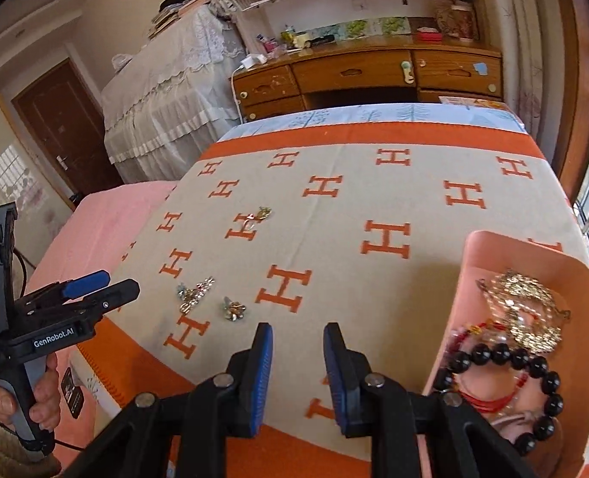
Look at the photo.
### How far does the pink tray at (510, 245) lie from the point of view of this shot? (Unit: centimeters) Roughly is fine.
Maybe 15 centimeters.

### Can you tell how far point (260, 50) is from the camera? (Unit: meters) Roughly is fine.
It's 1.19 meters away.

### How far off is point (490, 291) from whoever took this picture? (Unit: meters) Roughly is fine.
The depth is 0.16 meters.

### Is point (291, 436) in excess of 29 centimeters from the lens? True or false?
false

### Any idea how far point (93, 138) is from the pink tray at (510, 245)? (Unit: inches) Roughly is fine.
About 142 inches.

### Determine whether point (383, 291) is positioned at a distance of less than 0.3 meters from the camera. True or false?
true

